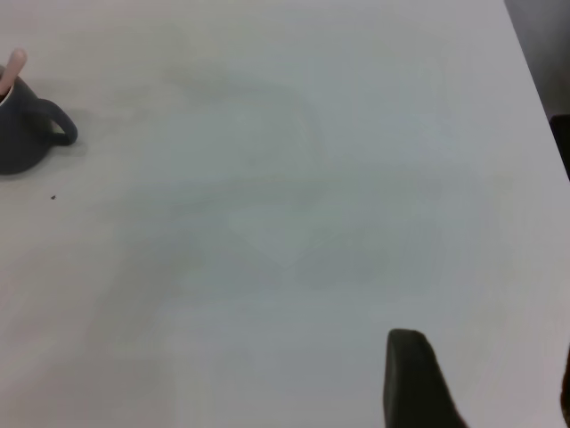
### Give me the range from the camera to the spot at [200, 201].
around 560 mm

### Is the spot at [557, 227] less than 200 mm away from where the picture was taken?
no

### Distance from the spot at [200, 201] to the spot at [130, 300]?
around 123 mm

